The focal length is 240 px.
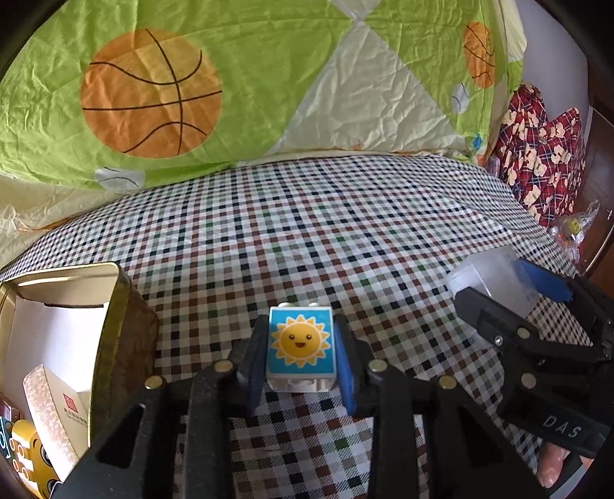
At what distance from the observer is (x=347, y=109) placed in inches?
9.97

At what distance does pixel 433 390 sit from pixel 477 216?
279 mm

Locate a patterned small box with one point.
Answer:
[58,414]

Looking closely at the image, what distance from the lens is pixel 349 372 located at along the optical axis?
0.076 metres

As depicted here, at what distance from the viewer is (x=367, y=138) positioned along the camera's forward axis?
29.8 cm

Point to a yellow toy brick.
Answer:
(27, 452)

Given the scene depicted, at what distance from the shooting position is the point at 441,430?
4.6cm

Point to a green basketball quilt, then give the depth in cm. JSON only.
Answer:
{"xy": [192, 96], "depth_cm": 17.5}

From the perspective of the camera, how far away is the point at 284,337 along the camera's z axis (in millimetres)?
104

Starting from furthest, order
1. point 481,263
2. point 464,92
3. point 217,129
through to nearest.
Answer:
point 464,92, point 217,129, point 481,263

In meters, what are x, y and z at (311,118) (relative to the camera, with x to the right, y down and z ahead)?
(0.014, -0.176, 0.247)

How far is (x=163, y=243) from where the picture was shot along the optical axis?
0.624 feet

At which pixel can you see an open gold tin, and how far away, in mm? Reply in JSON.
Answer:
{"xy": [115, 326], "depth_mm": 86}

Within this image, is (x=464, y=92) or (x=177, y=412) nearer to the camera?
(x=177, y=412)

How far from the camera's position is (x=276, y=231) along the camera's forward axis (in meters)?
0.204

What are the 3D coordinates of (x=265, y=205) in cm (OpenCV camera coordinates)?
(-3.4, -5.7, 22.8)

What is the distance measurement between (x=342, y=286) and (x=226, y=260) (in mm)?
91

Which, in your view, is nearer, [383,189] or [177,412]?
[177,412]

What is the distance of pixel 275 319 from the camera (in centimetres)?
11.0

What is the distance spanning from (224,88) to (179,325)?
0.225 meters

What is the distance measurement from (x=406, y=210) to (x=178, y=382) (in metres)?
0.254
